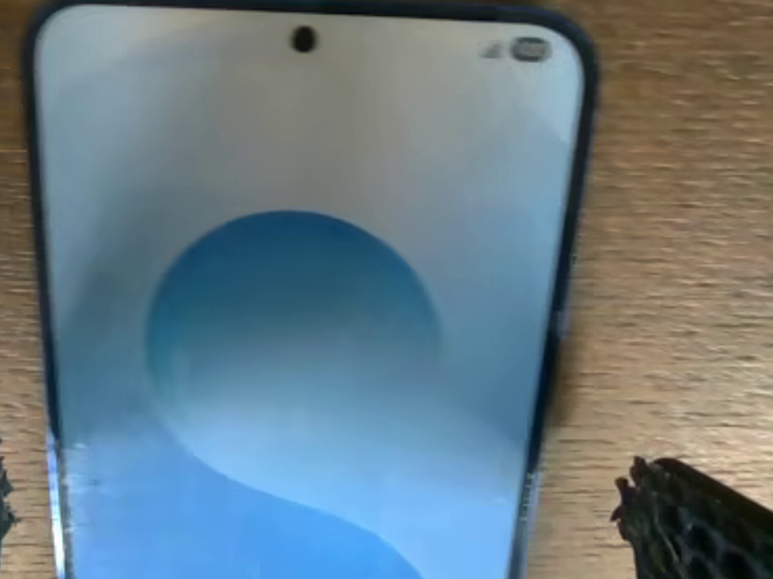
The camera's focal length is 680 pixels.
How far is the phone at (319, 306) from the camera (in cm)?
10.1
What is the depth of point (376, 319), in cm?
9.8
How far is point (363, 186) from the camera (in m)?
0.094
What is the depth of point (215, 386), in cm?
10.2
